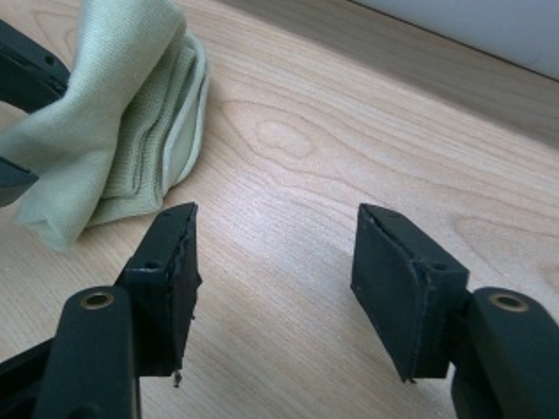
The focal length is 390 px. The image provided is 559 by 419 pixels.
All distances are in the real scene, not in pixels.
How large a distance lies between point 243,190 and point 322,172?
3.0 cm

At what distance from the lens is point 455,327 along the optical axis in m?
0.072

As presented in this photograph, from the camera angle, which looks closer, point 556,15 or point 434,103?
point 556,15

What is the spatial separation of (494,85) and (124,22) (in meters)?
0.130

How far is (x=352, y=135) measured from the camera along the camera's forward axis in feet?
0.481

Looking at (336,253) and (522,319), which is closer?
(522,319)

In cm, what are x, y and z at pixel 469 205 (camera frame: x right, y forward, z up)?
(6.2, 13.3, 0.1)

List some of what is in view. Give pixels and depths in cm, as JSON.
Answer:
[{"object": "cloth", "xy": [126, 103], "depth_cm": 12.9}]

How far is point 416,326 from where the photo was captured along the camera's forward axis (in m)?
0.074

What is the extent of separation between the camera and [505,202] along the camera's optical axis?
0.132 m

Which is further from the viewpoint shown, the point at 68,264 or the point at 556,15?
the point at 68,264

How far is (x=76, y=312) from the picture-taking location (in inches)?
2.32

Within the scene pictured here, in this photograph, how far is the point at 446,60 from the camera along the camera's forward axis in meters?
0.152

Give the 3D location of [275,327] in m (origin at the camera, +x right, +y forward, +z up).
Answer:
(-0.002, 0.126, -0.039)

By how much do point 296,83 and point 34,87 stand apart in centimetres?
9.5

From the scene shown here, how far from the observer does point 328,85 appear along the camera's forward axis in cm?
15.5

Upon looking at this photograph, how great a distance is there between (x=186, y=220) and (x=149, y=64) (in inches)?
2.92

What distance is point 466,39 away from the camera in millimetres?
147
